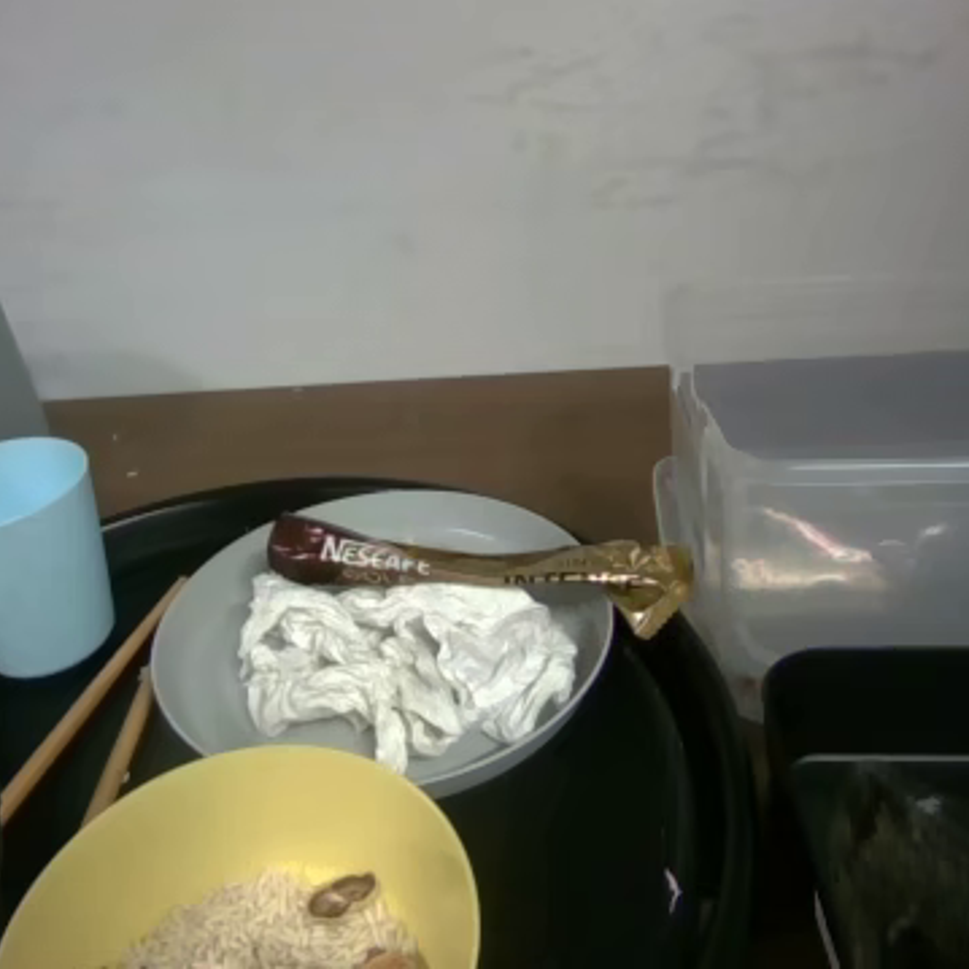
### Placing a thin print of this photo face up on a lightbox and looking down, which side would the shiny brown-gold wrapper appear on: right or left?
left

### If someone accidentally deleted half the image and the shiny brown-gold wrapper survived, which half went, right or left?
right

